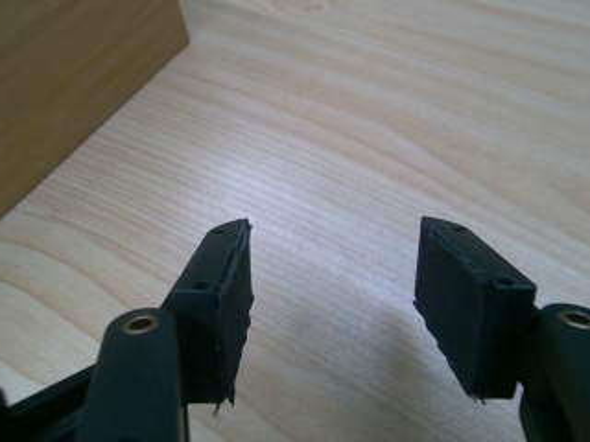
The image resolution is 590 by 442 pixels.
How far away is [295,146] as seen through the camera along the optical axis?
0.520ft

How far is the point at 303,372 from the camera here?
114 millimetres

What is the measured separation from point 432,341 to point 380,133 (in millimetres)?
83

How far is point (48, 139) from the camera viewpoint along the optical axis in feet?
0.50

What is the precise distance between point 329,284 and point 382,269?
0.059ft

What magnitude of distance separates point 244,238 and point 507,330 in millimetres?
56

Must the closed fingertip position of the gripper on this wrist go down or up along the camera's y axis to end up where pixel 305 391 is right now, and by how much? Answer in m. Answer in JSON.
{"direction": "down", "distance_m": 0.041}

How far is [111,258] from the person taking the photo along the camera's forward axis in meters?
0.14

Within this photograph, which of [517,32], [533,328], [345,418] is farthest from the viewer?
[517,32]

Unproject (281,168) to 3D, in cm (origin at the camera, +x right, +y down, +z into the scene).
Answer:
(-0.5, -2.0, 15.3)

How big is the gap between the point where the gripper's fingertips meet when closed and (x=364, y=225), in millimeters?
29

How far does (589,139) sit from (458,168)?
0.05 meters

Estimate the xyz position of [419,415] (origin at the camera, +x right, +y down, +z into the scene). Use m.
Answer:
(0.033, 0.052, 0.107)

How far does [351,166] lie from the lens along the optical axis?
151 mm

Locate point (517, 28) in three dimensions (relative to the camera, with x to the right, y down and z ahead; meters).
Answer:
(0.106, -0.092, 0.189)

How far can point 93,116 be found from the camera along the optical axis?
6.57 inches

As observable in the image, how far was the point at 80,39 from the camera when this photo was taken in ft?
0.49

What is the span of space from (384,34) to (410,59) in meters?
0.02

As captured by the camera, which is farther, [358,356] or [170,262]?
[170,262]

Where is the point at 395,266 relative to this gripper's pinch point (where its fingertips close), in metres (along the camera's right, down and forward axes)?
(0.022, 0.008, 0.017)

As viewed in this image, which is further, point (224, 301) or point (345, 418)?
point (345, 418)

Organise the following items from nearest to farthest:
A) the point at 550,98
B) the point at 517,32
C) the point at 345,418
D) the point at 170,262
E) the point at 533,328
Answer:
the point at 533,328
the point at 345,418
the point at 170,262
the point at 550,98
the point at 517,32

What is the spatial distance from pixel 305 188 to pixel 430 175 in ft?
0.15

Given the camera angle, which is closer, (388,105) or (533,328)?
(533,328)

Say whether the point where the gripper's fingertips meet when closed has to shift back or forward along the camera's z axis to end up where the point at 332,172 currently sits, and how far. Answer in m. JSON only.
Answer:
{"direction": "forward", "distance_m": 0.038}

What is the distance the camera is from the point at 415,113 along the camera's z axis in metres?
0.16

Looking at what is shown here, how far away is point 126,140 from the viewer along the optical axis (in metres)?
0.17
